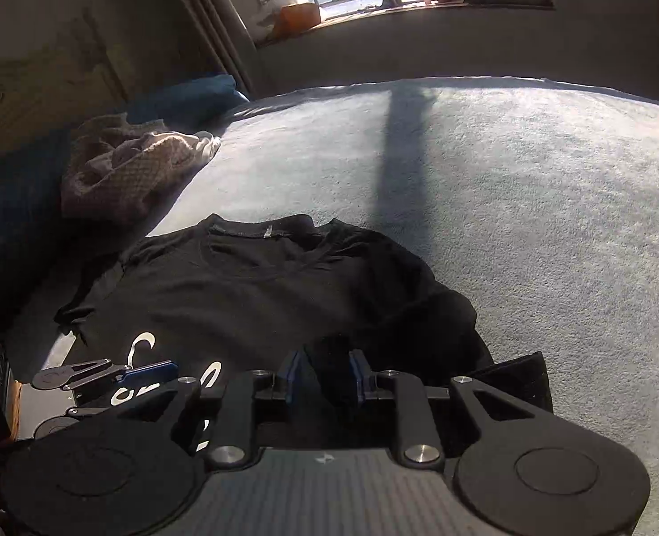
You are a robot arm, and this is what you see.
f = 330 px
Pixel (421, 292) has a depth from the camera of 24.2 cm.
Seen from the camera, the shirt at (248, 294) lies at a depth of 31.6 cm.
How much farther pixel (187, 19) is than pixel (524, 99) from the camera: 67.4 cm.
The difference in camera distance, pixel (463, 25) minus pixel (129, 269), is 53.1 cm.
